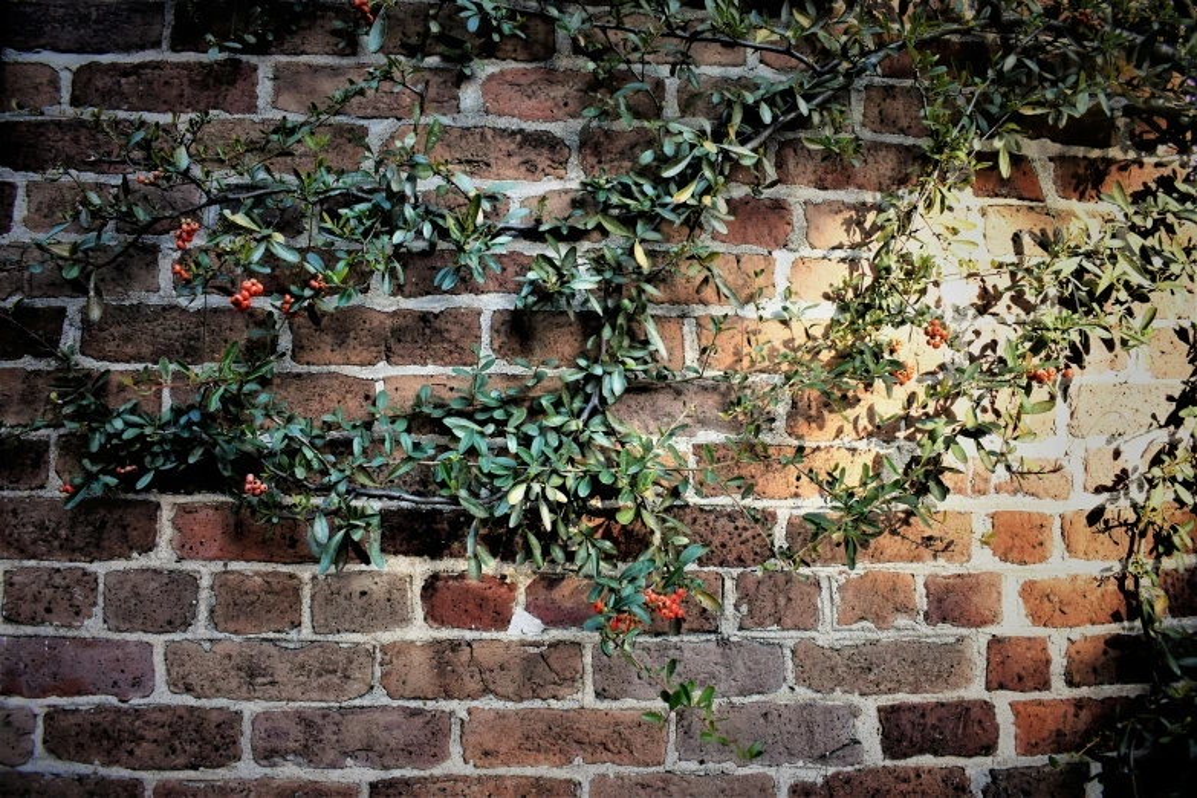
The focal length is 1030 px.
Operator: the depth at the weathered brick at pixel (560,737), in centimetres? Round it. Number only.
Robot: 104
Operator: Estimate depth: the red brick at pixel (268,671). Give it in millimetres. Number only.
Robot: 1026
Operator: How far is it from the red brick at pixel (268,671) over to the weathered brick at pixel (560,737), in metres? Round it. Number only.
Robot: 0.30
